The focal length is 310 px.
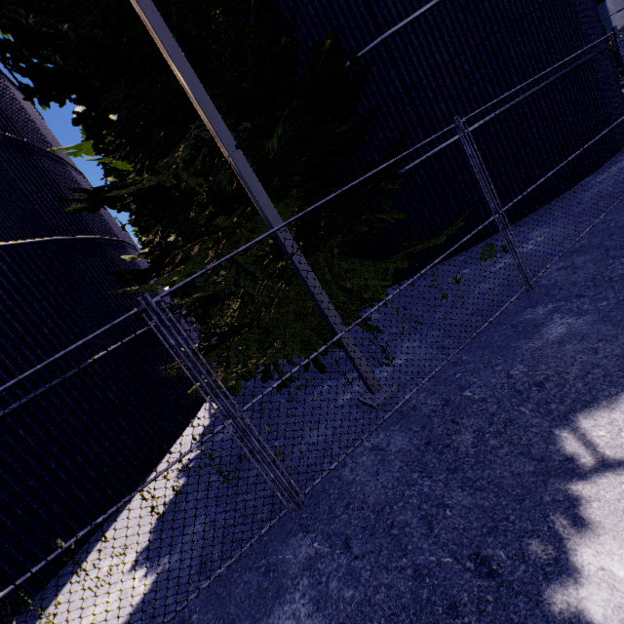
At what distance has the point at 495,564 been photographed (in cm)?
257

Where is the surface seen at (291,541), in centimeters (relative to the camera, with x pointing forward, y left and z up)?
(356, 24, -262)

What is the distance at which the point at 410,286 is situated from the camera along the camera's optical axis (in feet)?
28.6

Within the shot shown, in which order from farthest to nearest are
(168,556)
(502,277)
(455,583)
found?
(502,277)
(168,556)
(455,583)

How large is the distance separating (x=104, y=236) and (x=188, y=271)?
19.0 ft

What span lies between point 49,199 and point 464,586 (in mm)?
11639

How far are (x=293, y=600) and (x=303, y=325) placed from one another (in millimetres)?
4173

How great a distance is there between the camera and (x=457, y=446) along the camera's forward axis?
3719 mm

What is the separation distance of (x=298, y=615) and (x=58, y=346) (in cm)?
718

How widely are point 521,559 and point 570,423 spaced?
60.3 inches

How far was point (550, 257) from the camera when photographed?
20.2 ft

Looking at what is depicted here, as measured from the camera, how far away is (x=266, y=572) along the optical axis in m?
3.38

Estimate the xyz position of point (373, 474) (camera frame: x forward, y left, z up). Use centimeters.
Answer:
(380, -75, -198)

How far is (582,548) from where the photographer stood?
2428 mm

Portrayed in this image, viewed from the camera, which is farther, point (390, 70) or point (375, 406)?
point (390, 70)

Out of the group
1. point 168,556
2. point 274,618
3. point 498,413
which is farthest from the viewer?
point 168,556

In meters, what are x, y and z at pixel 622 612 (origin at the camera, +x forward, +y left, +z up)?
(2.06, -2.05, -1.98)

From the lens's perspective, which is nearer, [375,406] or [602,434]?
[602,434]

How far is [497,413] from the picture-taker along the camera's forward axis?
12.4 feet

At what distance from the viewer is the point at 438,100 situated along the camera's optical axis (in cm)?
838

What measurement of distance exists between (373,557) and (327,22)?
11.1 meters

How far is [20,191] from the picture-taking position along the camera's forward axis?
781 centimetres

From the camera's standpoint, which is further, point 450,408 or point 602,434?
point 450,408
